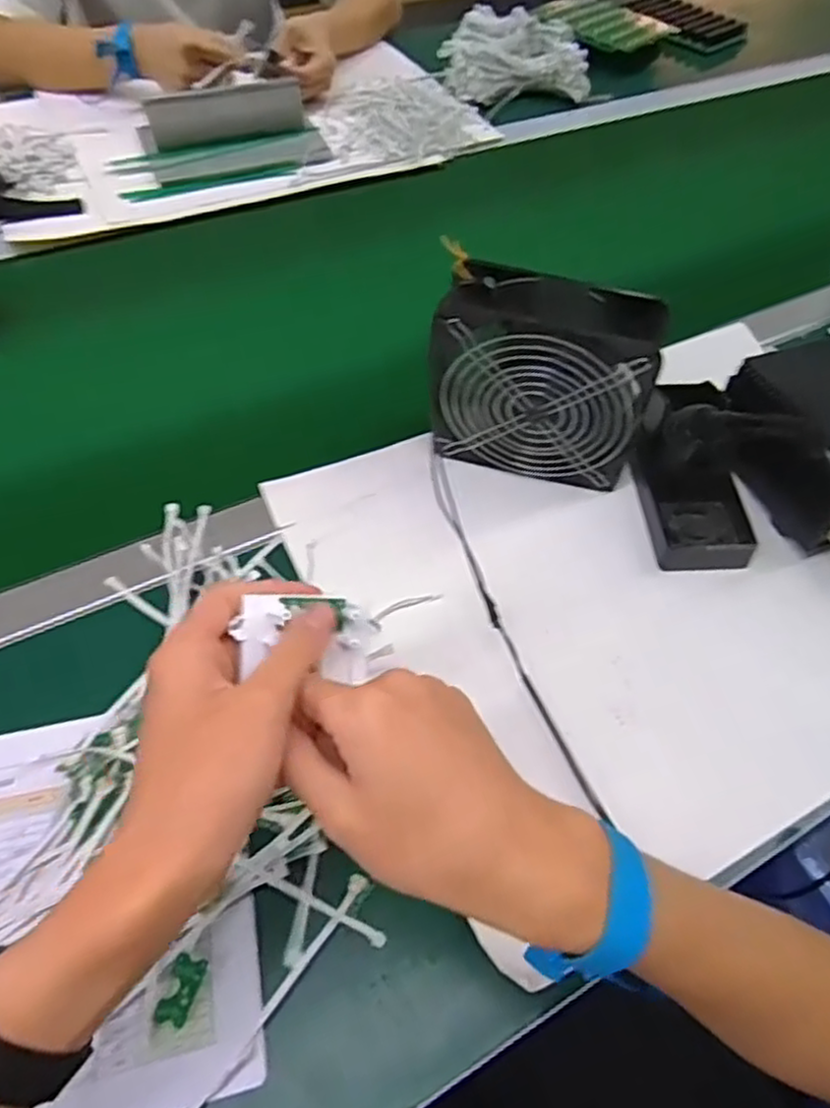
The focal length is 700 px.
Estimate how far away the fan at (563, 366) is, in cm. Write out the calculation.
Opposite edges: (429, 342), (650, 400)
Physical span ≈ 17.1 cm
Span in pixels = √((650 − 429)² + (400 − 342)²) = 228 px
Depth = focal length × physical span ÷ span in pixels = 700 × 17.1 ÷ 228 = 52.5 cm
